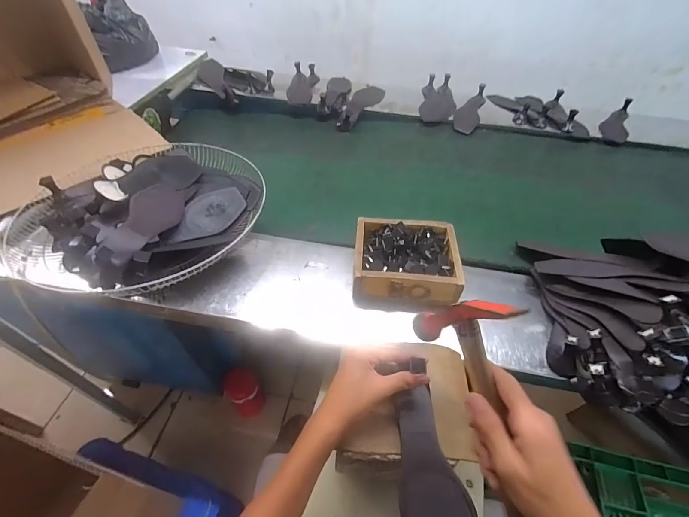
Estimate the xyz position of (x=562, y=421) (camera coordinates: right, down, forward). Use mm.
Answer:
(798, 599, 1234)

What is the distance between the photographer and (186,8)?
5.994 feet

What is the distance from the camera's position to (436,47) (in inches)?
68.79

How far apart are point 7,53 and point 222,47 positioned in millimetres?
1166

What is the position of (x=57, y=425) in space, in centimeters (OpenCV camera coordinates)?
(-98.4, 57.2, 115.5)

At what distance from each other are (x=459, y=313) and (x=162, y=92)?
112.3 centimetres

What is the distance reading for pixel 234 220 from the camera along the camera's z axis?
25.96 inches

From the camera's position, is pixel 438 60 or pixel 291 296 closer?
pixel 291 296

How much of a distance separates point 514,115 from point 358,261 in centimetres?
82.0

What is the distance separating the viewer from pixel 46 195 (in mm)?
657

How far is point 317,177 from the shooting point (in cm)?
83.7

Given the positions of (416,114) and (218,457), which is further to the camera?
(218,457)

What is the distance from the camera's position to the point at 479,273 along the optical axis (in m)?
0.63

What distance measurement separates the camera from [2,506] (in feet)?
2.17

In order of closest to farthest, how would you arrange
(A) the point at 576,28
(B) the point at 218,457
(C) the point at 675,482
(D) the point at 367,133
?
1. (C) the point at 675,482
2. (D) the point at 367,133
3. (B) the point at 218,457
4. (A) the point at 576,28

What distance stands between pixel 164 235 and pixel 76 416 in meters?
1.05

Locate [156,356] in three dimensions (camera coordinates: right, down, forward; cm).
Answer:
(-63.5, 33.1, 113.9)

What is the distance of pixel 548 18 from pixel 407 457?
209.0cm

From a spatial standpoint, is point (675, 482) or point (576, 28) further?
point (576, 28)

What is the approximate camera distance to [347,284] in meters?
0.61

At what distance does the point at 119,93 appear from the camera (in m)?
1.08

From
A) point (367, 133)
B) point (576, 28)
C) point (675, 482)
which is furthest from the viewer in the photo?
point (576, 28)

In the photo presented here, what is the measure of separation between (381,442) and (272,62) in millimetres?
2042
